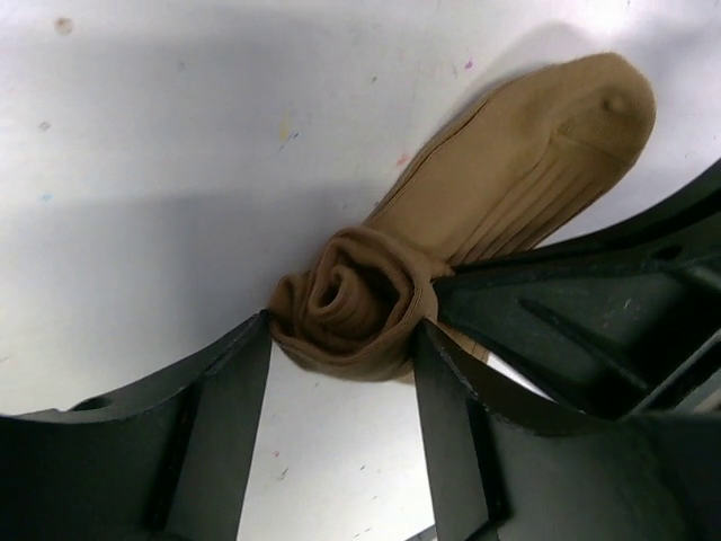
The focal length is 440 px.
What about the tan-brown ribbed fabric sock at (346, 316), within 2 centimeters of the jaw tips? Yes or no?
Yes.

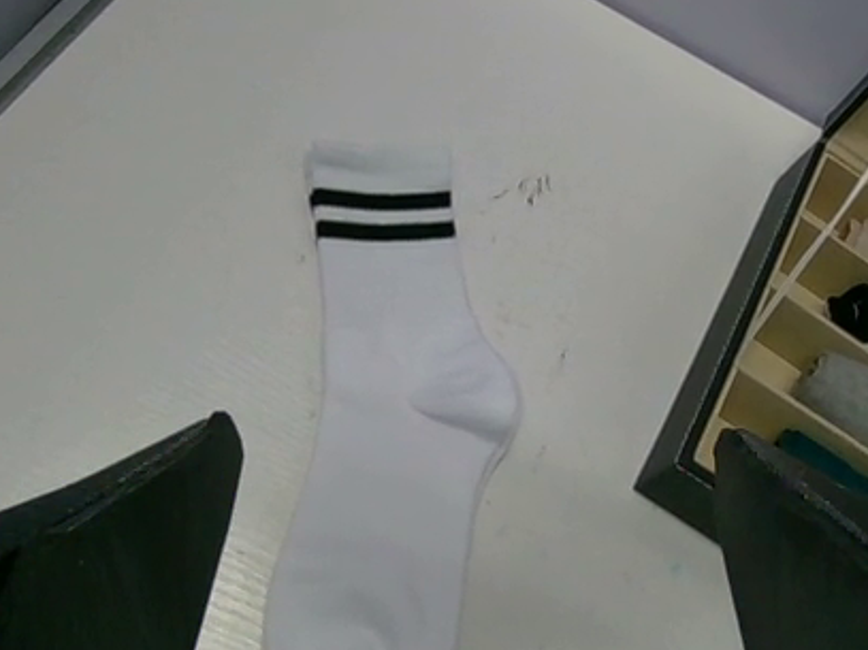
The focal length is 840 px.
What about the white sock at (421, 397), within 60 centimeters of the jaw tips? Yes or no?
Yes.

